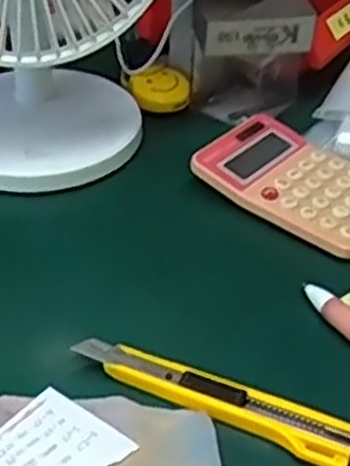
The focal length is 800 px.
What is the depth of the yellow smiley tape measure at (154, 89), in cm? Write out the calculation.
Edges: (126, 86), (191, 86)
Physical size ≈ 4.5 cm
Size in pixels = 191 − 126 = 65 px
Depth = focal length × physical size ÷ size in pixels = 800 × 4.5 ÷ 65 = 55.4 cm
